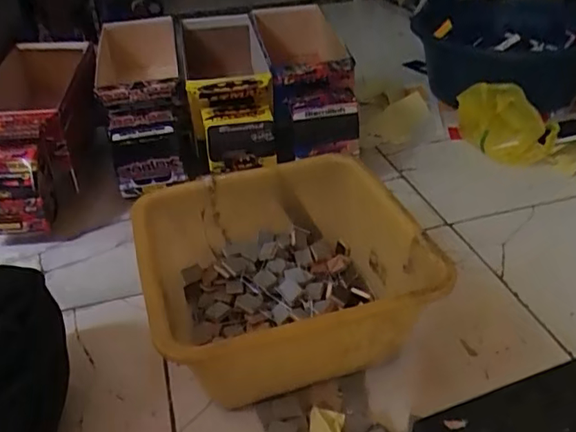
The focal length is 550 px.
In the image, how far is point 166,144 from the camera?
2.645ft

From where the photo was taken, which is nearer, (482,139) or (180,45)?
(482,139)

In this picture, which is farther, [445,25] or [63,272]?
[445,25]

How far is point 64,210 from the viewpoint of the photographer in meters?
0.777

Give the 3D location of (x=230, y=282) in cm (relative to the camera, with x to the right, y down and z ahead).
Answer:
(-6.5, 7.5, 61.6)

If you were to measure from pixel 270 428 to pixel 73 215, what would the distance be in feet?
1.469

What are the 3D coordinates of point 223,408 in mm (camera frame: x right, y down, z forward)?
(-60, 179, 509)

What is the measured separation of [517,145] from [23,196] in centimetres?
71.6

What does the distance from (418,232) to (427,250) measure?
0.029 meters

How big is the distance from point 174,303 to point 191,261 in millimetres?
54

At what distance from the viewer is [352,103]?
2.463 feet

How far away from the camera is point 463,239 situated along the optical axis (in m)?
0.708

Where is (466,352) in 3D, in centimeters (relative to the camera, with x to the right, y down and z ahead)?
(18.2, 13.9, 55.7)

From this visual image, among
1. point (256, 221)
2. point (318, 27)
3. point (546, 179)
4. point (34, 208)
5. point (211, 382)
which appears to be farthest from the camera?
point (318, 27)

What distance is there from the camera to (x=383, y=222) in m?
0.572

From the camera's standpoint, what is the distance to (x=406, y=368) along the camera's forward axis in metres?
0.536

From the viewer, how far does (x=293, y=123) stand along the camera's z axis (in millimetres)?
763

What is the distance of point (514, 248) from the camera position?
2.237 feet

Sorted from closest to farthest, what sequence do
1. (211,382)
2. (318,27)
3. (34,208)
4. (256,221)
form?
(211,382)
(256,221)
(34,208)
(318,27)

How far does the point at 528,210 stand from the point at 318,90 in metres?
0.332

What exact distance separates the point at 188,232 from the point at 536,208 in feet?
1.553

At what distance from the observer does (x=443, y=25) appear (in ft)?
3.262

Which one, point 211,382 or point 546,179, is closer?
point 211,382
